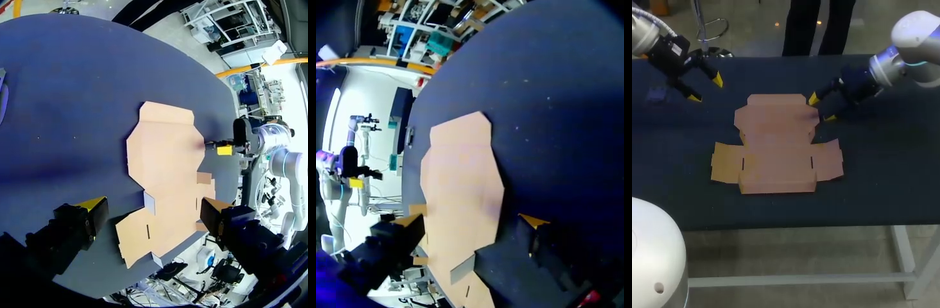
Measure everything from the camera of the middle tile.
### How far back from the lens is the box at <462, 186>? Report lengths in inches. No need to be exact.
7 inches or so.

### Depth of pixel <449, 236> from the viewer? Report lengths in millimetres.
198 millimetres, roughly.

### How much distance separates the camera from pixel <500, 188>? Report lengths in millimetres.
It's 126 millimetres away.

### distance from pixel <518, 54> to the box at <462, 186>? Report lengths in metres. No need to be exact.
Straight line: 0.19 metres.

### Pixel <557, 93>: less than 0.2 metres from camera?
yes

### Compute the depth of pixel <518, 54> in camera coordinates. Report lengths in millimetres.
That's 122 millimetres.

